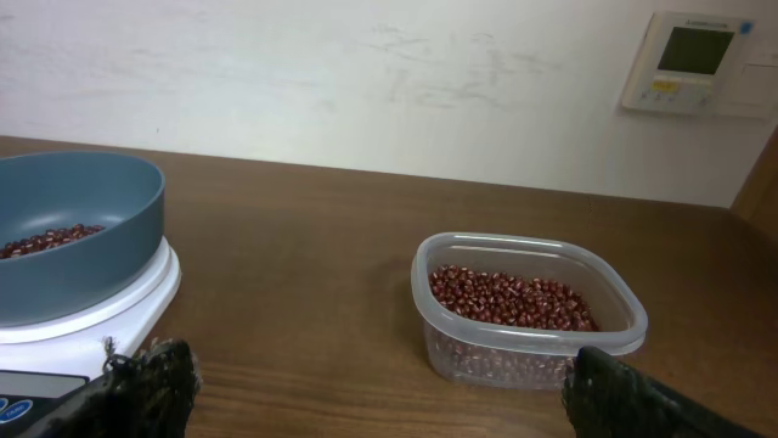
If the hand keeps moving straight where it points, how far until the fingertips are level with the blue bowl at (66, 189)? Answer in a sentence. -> The forward offset of the blue bowl at (66, 189) from the gripper's fingertips along the gripper's axis is 245 millimetres.
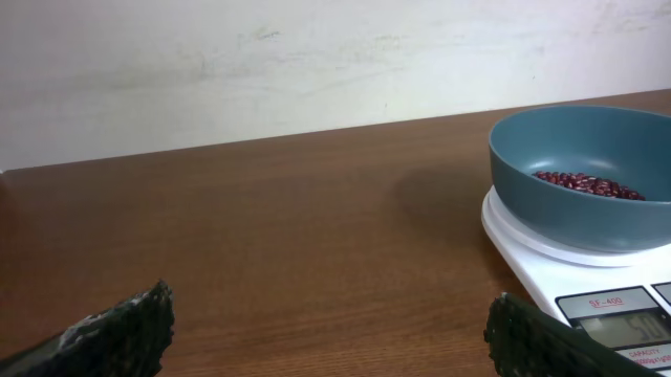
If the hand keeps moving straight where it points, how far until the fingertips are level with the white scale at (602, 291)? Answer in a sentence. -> The forward offset of the white scale at (602, 291) from the gripper's fingertips along the gripper's axis is 121 millimetres.
